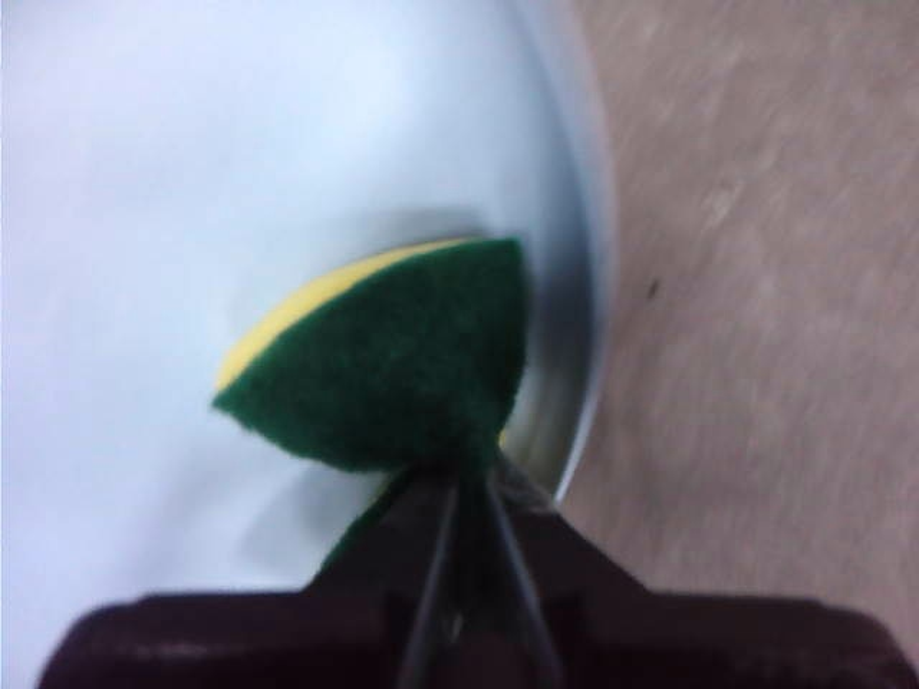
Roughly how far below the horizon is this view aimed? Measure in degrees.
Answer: 73
